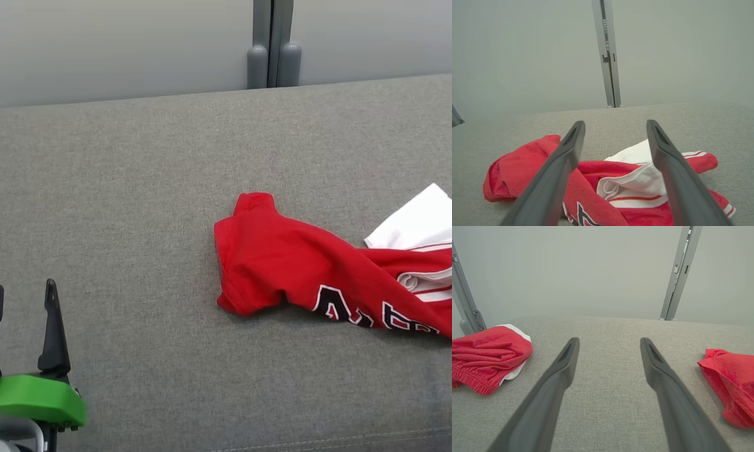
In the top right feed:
* **the spot at (553, 56) z distance from camera:** 751 mm
* **the spot at (494, 63) z distance from camera:** 813 mm
* **the spot at (696, 131) z distance from camera:** 337 mm
